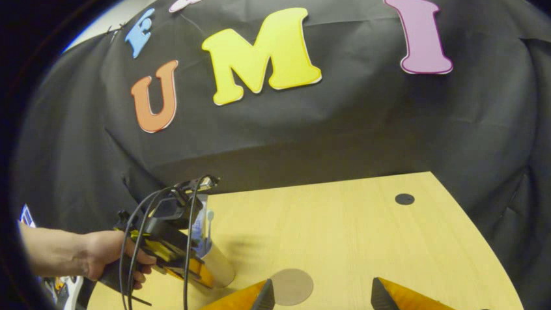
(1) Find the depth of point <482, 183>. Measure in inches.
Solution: From the viewpoint of this photo, point <482, 183> is 17.6 inches away.
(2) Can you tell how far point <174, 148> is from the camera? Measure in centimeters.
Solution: The distance between the lens and point <174, 148> is 77.7 centimeters.
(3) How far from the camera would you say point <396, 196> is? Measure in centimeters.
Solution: From the lens, point <396, 196> is about 47.6 centimeters away.
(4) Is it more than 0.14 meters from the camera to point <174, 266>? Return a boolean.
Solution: True
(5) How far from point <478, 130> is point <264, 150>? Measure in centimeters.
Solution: Straight-line distance, point <264, 150> to point <478, 130>: 68.0 centimeters.
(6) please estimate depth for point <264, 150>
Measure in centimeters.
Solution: Measured from the camera, point <264, 150> is 65.9 centimeters away.
